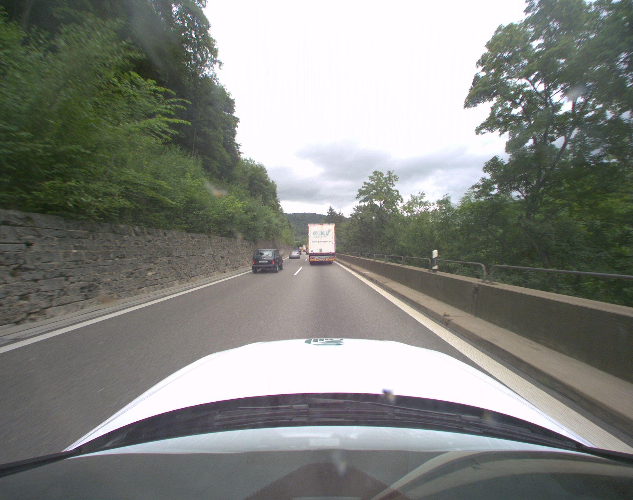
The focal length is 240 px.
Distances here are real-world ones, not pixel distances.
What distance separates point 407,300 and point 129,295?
28.2 feet

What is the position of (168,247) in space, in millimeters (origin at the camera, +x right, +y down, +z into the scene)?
(-6514, -50, 10133)

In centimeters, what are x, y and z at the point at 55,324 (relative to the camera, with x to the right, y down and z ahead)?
(-568, 159, 507)

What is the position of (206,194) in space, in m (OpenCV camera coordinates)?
(-7.76, -3.61, 16.04)

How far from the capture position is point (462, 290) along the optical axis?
5427 mm

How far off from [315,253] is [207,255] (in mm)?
9972

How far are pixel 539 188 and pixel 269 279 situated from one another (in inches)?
543

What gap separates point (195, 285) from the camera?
10.6m

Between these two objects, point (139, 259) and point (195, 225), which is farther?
point (195, 225)

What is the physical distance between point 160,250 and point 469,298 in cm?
1073

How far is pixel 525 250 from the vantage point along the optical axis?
10199 mm

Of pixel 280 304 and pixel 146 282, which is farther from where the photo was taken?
pixel 146 282

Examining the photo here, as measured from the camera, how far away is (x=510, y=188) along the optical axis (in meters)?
10.1

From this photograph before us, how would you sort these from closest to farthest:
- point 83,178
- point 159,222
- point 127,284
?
point 83,178, point 127,284, point 159,222

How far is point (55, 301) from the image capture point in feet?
18.1

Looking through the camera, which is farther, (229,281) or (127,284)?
(229,281)

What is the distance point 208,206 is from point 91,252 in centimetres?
764

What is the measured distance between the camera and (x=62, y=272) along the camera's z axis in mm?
5843

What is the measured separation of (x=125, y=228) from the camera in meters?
8.05

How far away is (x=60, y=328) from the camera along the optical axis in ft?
15.8

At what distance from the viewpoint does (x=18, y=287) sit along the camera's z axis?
16.1ft

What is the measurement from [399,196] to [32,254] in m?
30.8

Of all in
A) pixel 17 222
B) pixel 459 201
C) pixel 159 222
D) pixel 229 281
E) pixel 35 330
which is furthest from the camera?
pixel 459 201
